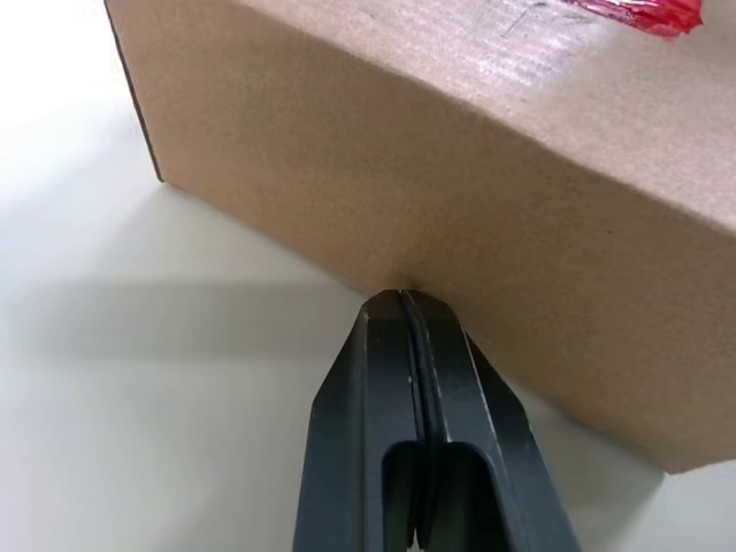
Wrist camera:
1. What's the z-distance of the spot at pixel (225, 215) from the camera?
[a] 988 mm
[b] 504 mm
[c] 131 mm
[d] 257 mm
c
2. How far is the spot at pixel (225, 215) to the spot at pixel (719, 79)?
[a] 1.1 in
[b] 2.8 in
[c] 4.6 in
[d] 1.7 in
c
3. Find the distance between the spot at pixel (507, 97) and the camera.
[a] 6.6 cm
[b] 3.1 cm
a
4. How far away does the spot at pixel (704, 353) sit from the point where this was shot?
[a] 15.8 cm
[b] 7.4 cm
b
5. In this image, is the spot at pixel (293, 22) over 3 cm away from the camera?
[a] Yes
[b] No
a
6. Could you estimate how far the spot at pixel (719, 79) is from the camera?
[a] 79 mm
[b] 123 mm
a
